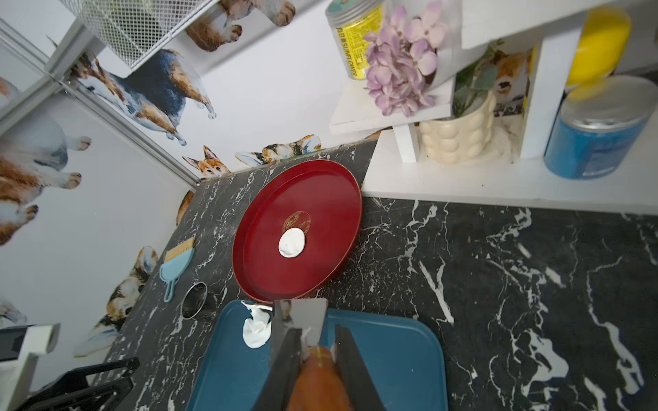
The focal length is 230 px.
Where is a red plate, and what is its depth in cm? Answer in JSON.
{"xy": [312, 197], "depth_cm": 51.7}
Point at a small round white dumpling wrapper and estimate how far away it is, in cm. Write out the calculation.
Position in the image: (293, 238)
Opposite edges: (291, 228), (291, 257)
Apparent span = 257 − 228 = 29 px
Physical span ≈ 6.0 cm
Depth = focal length × physical span / apparent span = 230 × 6.0 / 29 = 47.6 cm
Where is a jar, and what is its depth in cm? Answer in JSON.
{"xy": [355, 17], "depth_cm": 28.7}
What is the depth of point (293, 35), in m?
0.420
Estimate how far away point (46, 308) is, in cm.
56.0
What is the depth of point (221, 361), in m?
0.405
